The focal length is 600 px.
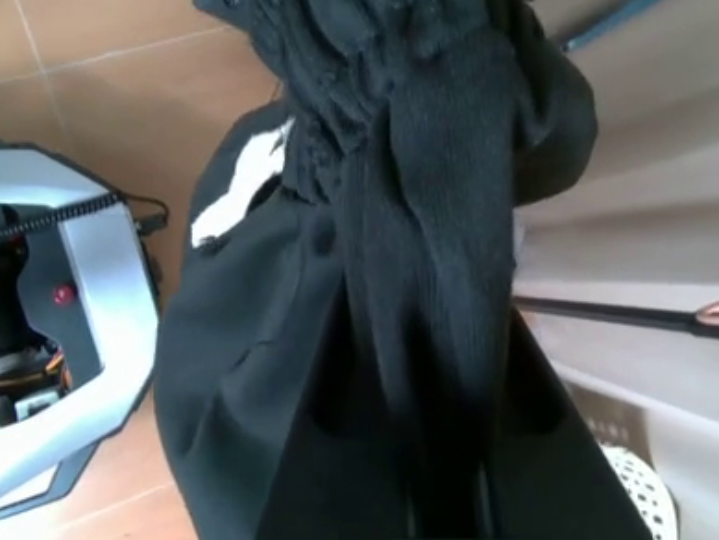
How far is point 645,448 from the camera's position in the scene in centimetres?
112.8

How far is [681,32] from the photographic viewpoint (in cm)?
69.9

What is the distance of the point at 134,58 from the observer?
1.16m

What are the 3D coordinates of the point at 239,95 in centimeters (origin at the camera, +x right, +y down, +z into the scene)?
(-24.4, -35.8, 122.1)

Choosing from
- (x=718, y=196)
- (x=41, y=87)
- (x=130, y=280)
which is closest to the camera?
(x=718, y=196)

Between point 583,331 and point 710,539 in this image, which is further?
point 583,331

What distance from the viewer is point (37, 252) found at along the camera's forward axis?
2.924 ft

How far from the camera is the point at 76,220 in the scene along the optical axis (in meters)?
0.90

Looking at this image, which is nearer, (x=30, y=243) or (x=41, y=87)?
(x=30, y=243)

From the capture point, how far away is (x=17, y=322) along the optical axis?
3.044 ft

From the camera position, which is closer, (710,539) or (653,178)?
(653,178)

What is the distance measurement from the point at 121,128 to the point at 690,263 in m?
1.01

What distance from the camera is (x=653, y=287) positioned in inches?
34.59

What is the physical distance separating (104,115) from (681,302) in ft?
3.44

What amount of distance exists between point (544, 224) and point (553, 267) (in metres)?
0.12

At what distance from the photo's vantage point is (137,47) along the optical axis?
1.16 meters

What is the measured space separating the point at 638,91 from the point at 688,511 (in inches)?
29.77

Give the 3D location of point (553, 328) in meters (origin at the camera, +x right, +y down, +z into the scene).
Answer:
(0.442, 0.132, 1.339)

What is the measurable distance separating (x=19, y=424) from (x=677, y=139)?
3.340 feet

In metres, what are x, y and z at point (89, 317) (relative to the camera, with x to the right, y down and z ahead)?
(-0.413, 0.072, 0.914)

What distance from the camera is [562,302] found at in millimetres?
820

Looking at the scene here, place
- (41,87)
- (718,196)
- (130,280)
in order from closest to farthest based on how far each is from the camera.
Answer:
(718,196), (130,280), (41,87)

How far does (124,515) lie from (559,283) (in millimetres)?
970
